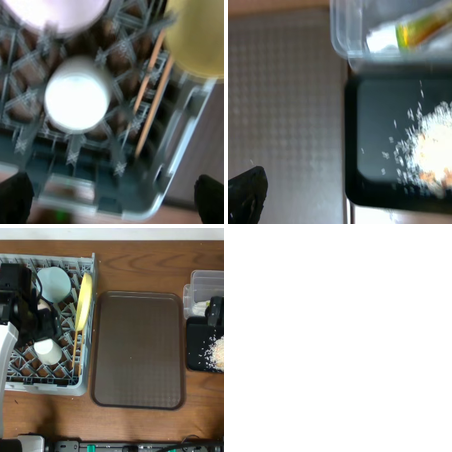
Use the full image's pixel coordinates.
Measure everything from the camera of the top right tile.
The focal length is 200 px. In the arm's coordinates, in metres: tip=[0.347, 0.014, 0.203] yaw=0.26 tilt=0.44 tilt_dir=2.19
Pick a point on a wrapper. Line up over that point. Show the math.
Wrapper: pixel (449, 15)
Where the gripper would land: (387, 132)
Offset right in the image ≈ 0.076 m
Offset up in the image ≈ 0.147 m
Image right, in the arm's axes = (cos(yaw), sin(yaw)) = (cos(0.26), sin(0.26)) = (0.966, 0.257)
Image up, in the arm's axes = (-sin(yaw), cos(yaw)) = (-0.257, 0.966)
Move = offset right × image right + offset up × image up = 0.076 × (0.966, 0.257) + 0.147 × (-0.257, 0.966) = (0.036, 0.162) m
New position = tip + move = (0.347, 0.014) + (0.036, 0.162) = (0.383, 0.176) m
Distance to move = √(0.036² + 0.162²) = 0.166 m
Already lined up (within 0.02 m)? 0.166 ≥ 0.02, so no
